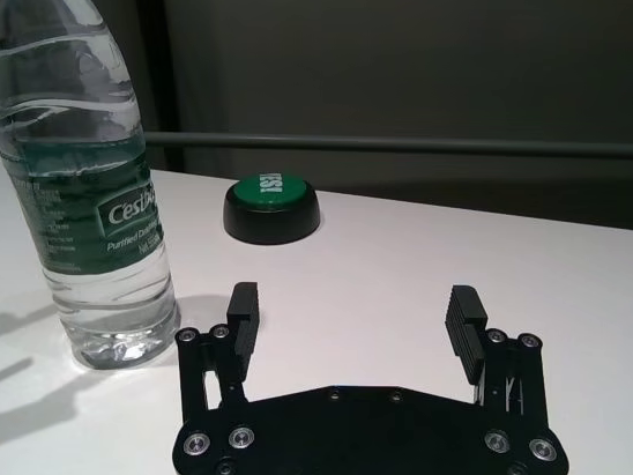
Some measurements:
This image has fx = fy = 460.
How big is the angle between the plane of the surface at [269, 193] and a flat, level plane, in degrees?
11

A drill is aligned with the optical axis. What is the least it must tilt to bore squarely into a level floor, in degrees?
60

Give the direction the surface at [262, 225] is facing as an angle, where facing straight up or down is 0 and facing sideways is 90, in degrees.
82

